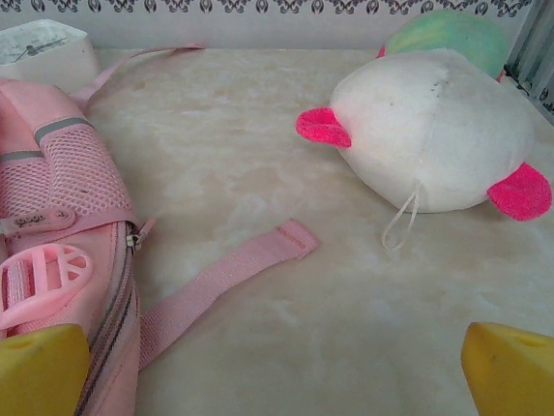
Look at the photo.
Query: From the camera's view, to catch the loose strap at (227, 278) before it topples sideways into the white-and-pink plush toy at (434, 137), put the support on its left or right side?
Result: Right.
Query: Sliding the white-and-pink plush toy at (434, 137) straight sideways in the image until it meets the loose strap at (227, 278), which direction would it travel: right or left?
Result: Left.
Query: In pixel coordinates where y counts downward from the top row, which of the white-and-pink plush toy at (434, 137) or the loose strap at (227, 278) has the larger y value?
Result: The loose strap.
